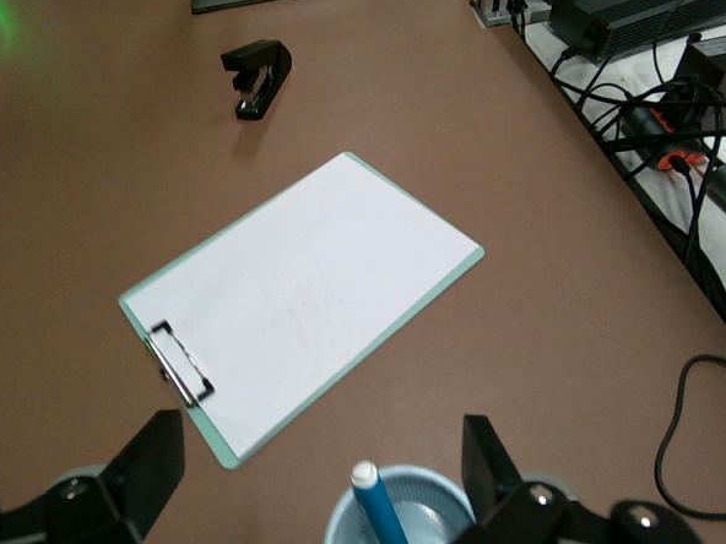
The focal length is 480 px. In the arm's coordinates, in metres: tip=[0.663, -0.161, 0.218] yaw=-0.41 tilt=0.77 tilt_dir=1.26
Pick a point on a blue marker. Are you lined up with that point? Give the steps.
Blue marker: at (370, 491)
Going straight down, the gripper lands at: (358, 488)
Offset right in the image ≈ 0.006 m
Offset up in the image ≈ -0.002 m
Image right, in the arm's axes = (cos(yaw), sin(yaw)) = (cos(-0.41), sin(-0.41)) = (0.917, -0.399)
Image up, in the arm's axes = (-sin(yaw), cos(yaw)) = (0.399, 0.917)
Move = offset right × image right + offset up × image up = 0.006 × (0.917, -0.399) + (-0.002) × (0.399, 0.917) = (0.005, -0.004) m
Target = tip + move = (0.663, -0.161) + (0.005, -0.004) = (0.668, -0.165) m
Length of the move = √(0.005² + (-0.004)²) = 0.006 m
Lined up (within 0.02 m)? 0.006 < 0.02, so yes
